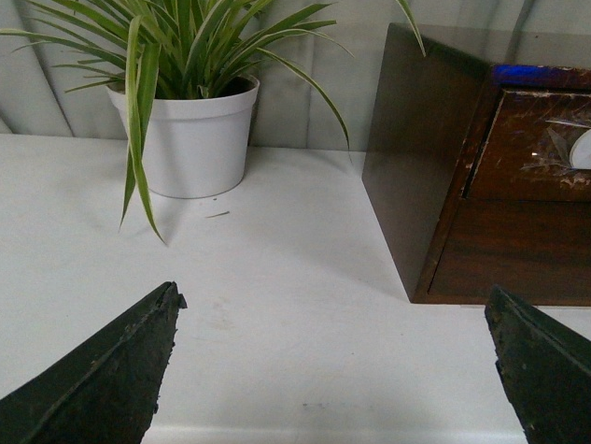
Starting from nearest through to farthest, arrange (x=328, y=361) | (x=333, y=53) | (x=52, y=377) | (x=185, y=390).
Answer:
(x=52, y=377)
(x=185, y=390)
(x=328, y=361)
(x=333, y=53)

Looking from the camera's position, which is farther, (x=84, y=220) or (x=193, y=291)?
(x=84, y=220)

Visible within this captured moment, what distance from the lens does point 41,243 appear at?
1.265 feet

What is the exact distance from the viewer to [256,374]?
27.2 cm

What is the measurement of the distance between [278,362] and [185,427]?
7.8 centimetres

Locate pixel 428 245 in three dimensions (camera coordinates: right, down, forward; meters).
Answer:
(0.109, 0.019, 0.307)

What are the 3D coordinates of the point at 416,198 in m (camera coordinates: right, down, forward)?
(0.109, -0.021, 0.334)

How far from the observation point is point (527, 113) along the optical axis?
24.1cm

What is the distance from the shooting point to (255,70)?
1.759ft

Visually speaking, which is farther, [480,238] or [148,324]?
[480,238]

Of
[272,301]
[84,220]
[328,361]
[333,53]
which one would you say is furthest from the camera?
[333,53]

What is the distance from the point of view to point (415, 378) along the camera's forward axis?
10.92 inches

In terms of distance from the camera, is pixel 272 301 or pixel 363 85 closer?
pixel 272 301

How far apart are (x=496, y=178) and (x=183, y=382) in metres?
0.267

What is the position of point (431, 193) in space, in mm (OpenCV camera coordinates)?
(111, -23, 302)

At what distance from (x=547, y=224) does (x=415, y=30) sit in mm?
194

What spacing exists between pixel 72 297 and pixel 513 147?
0.373 metres

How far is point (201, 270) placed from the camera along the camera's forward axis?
14.36 inches

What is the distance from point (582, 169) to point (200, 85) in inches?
14.77

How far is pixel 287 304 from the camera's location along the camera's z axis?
1.094 feet

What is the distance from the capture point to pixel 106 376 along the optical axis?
0.220 feet

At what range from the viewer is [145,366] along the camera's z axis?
0.265 ft

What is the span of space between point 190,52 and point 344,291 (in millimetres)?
285
